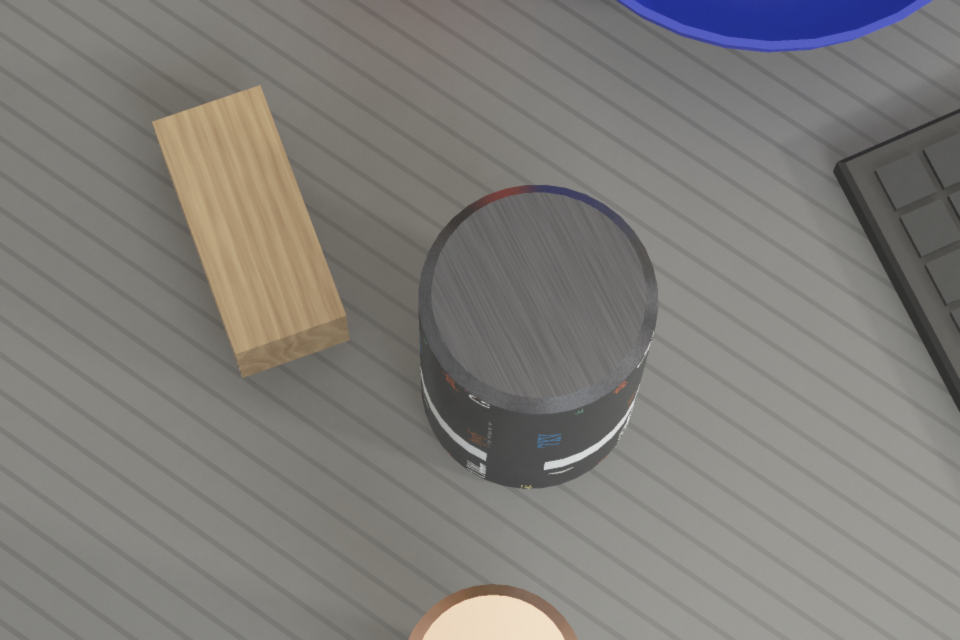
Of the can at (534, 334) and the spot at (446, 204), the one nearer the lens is the can at (534, 334).
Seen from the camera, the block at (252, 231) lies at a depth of 34.4 in.
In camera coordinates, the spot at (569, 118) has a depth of 36.2 in.
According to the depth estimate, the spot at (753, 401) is 35.0 in from the camera.
